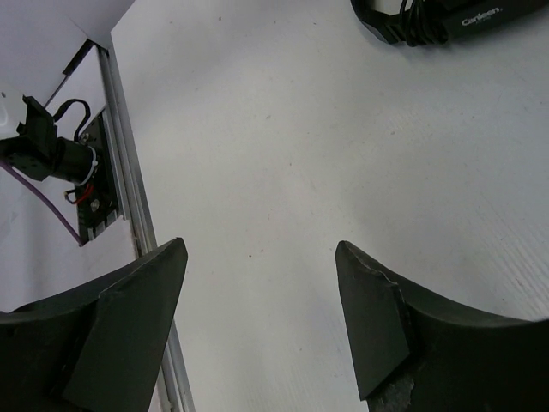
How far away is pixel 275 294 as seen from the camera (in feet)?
1.005

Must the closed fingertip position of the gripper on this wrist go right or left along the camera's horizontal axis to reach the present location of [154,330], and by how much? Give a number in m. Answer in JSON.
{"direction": "left", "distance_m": 0.034}

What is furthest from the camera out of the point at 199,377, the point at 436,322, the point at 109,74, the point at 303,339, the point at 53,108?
the point at 53,108

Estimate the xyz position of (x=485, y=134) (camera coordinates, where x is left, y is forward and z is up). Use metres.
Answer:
(-0.153, 0.241, 0.056)

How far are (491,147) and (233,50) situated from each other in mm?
323

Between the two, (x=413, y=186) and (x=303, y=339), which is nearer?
(x=413, y=186)

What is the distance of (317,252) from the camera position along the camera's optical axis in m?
0.293

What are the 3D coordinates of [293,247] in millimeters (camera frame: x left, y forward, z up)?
(-17, 307, -33)

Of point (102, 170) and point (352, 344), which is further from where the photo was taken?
point (102, 170)

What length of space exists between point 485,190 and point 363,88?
0.139 m

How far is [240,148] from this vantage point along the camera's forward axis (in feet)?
1.235

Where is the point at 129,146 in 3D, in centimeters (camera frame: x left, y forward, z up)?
(22.9, 52.5, 10.2)

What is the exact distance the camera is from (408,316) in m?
0.075

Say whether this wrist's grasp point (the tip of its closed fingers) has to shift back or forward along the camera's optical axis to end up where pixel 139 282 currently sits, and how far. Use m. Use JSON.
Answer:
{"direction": "back", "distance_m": 0.051}

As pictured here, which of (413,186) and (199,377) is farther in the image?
(199,377)

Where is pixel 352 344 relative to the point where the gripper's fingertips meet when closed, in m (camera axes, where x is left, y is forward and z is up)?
(-0.035, -0.028, -0.032)

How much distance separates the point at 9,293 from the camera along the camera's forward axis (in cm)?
62.9

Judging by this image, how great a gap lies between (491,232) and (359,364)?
0.547 ft

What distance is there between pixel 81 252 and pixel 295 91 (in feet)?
1.338

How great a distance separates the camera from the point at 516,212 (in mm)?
219

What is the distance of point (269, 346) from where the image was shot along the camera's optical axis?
297 millimetres

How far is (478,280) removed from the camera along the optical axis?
222 millimetres

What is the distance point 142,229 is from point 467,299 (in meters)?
0.380

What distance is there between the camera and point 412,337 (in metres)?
0.072

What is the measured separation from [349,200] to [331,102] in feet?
0.334

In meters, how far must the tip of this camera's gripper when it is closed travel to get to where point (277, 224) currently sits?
0.175

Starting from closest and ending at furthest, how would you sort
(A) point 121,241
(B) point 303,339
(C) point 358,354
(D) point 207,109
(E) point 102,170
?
(C) point 358,354, (B) point 303,339, (D) point 207,109, (A) point 121,241, (E) point 102,170
